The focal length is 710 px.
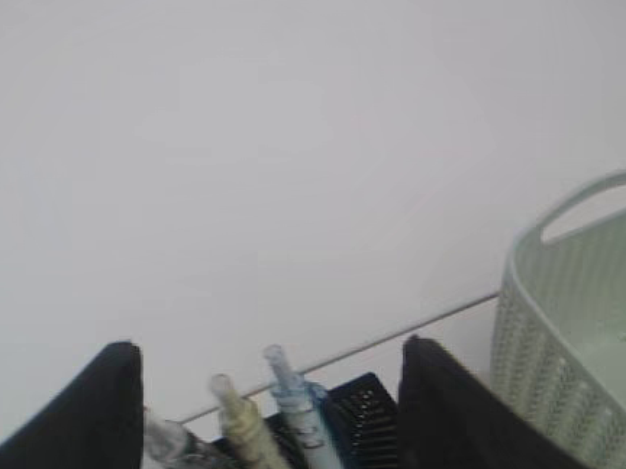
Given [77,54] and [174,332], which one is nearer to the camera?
[174,332]

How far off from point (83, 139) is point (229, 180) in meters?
0.11

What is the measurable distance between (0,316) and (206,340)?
105 mm

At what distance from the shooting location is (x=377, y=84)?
54.9 centimetres

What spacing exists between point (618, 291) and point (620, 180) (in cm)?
7.6

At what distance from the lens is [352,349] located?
0.36 metres

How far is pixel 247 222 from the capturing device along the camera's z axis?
422 mm

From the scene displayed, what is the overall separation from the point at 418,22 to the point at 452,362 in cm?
56.3

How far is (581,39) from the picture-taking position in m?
0.63

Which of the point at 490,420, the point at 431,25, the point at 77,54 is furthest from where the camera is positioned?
the point at 431,25

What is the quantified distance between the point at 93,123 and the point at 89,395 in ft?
1.36

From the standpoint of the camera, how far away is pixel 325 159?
1.554 feet

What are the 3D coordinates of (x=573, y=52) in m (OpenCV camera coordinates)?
(0.216, -0.152, 0.611)

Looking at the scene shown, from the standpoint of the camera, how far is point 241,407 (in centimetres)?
18.7

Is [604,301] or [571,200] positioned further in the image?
[604,301]

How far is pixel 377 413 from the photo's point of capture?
0.22 meters

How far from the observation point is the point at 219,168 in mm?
456

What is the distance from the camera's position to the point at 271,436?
0.663ft

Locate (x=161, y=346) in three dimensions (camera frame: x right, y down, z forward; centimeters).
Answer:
(-7.5, 5.6, 35.1)

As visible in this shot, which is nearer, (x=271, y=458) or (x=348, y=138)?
(x=271, y=458)

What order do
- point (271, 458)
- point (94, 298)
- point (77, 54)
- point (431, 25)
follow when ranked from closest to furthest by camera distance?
point (271, 458) → point (94, 298) → point (77, 54) → point (431, 25)

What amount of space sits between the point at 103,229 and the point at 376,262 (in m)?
0.16

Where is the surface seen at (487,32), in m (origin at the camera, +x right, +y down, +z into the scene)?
(0.151, -0.175, 0.627)
